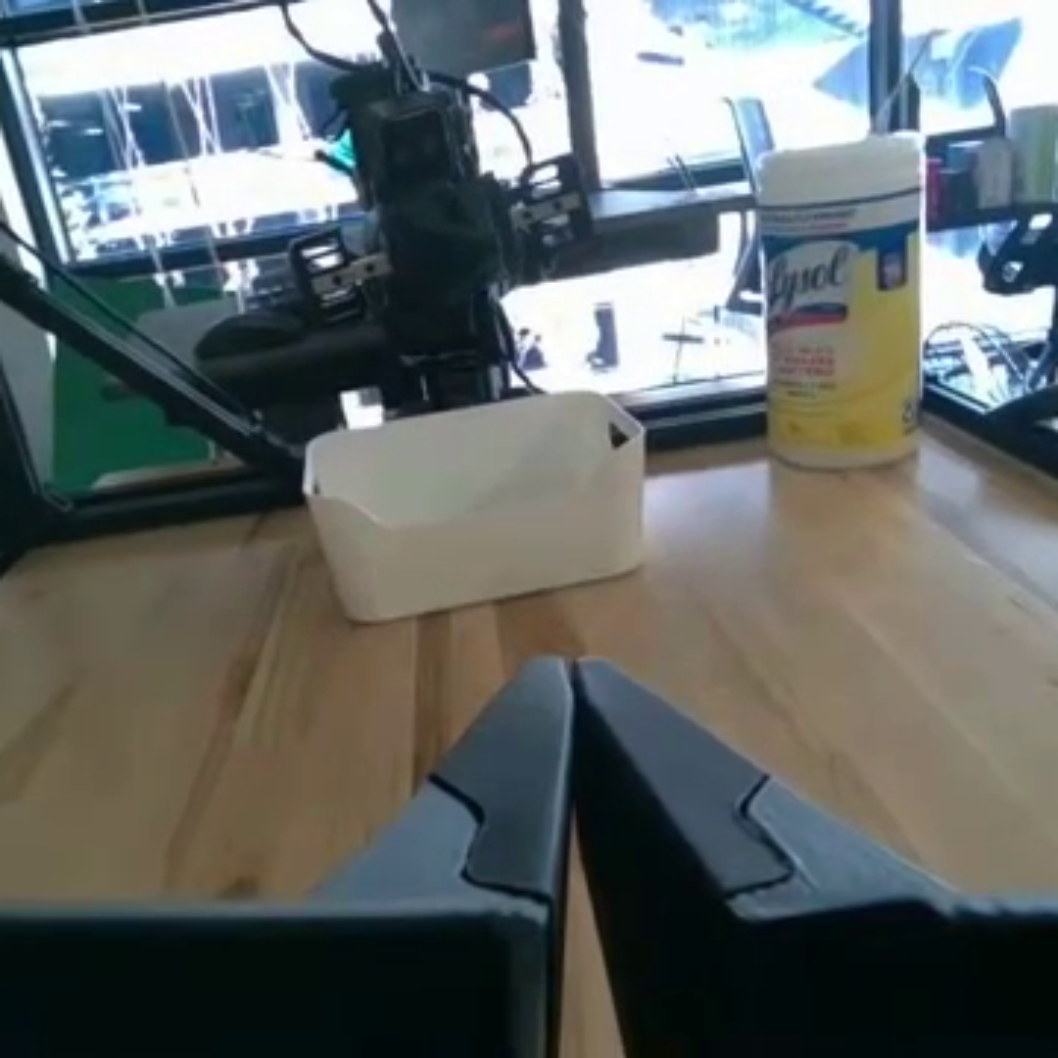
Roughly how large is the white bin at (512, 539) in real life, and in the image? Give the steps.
Physical size ≈ 18.3 cm
Edge pixels: (319, 534), (642, 473)
Size in pixels = sqrt((642 - 319)^2 + (534 - 473)^2) = 329 px
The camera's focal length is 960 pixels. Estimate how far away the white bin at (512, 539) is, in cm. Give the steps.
Depth = focal length * physical size / size in pixels = 960 * 18.3 / 329 = 53.4 cm
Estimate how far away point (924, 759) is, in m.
0.371
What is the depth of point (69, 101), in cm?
346.3
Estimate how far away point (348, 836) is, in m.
0.379
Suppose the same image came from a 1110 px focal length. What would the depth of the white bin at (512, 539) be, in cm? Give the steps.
Depth = focal length * physical size / size in pixels = 1110 * 18.3 / 329 = 61.7 cm
